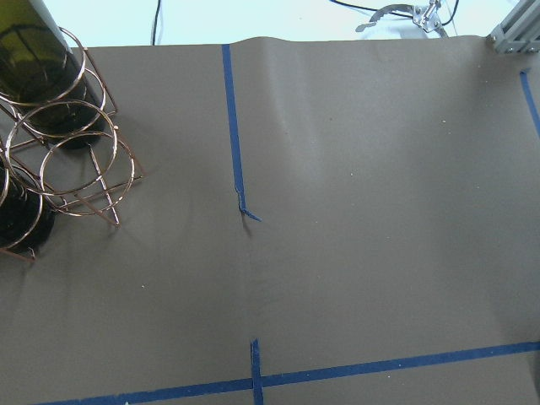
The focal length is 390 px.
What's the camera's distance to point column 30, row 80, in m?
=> 0.324
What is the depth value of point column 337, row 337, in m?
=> 0.406
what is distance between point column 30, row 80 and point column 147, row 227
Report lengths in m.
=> 0.174
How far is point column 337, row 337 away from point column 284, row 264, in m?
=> 0.092
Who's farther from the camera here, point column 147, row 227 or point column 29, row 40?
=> point column 147, row 227
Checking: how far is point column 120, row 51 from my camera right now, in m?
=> 0.488
